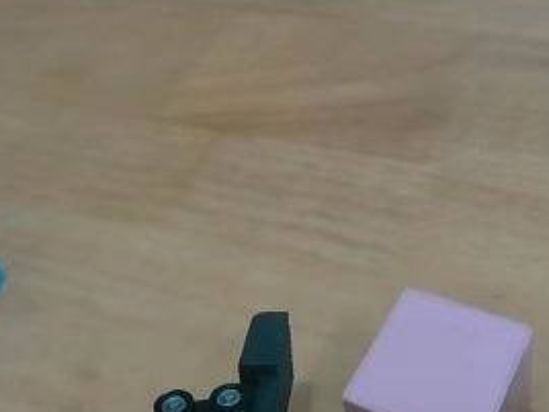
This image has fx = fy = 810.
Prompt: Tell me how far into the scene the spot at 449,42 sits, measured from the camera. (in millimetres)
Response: 296 mm

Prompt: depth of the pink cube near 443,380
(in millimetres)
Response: 160 mm

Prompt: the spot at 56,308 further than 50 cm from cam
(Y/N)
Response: N

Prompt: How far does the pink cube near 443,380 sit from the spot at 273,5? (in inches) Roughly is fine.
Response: 9 in

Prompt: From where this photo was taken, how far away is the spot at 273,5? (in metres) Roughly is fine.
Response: 0.34 m

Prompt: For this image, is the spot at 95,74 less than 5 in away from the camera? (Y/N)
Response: N

